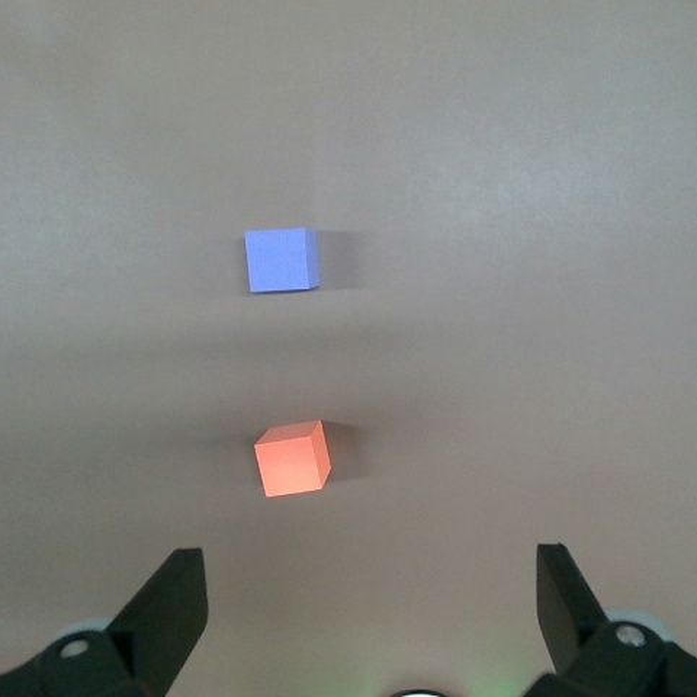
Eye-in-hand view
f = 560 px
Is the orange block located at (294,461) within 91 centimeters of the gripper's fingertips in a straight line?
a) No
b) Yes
b
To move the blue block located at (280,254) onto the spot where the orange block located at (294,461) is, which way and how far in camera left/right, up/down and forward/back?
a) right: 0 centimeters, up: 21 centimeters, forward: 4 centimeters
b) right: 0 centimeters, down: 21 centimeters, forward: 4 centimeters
b
